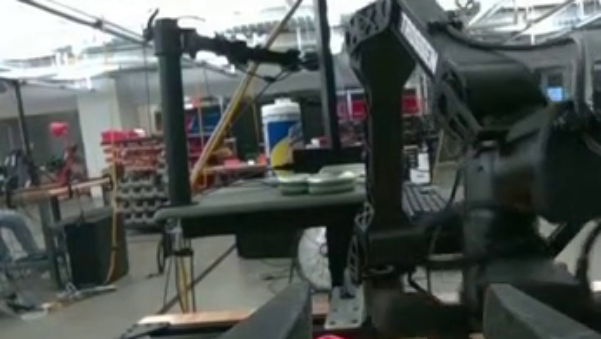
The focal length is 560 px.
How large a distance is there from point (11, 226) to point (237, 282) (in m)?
1.538

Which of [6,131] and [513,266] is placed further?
[6,131]

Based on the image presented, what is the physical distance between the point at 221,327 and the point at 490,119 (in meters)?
0.521

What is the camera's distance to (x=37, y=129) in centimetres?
436.0

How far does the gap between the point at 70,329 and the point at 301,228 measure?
2.223 m

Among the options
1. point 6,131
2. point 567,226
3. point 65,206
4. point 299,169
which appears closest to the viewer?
point 567,226

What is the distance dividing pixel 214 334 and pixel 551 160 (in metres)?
0.549

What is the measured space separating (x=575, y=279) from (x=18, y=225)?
3852 millimetres

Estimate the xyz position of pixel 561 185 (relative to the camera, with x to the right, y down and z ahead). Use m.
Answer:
(0.157, 0.009, 0.326)

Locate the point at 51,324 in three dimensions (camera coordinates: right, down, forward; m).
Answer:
(-1.287, 0.807, 2.974)

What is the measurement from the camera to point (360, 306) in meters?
0.776

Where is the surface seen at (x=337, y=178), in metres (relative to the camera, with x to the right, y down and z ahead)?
(0.078, 0.019, 1.139)

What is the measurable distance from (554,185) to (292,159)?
1.082 metres

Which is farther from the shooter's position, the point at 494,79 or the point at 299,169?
the point at 299,169

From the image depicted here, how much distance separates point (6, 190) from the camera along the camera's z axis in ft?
11.736

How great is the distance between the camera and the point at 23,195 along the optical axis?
360.5 centimetres

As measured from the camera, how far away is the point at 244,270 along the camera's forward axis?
345.4 centimetres

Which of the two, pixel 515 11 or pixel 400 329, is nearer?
pixel 400 329

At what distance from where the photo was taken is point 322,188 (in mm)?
1127

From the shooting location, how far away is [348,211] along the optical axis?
106.1cm

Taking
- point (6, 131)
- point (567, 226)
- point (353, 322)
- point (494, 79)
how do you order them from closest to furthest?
1. point (567, 226)
2. point (494, 79)
3. point (353, 322)
4. point (6, 131)

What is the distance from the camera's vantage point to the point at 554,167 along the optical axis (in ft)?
1.074

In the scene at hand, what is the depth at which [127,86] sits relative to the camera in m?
4.568
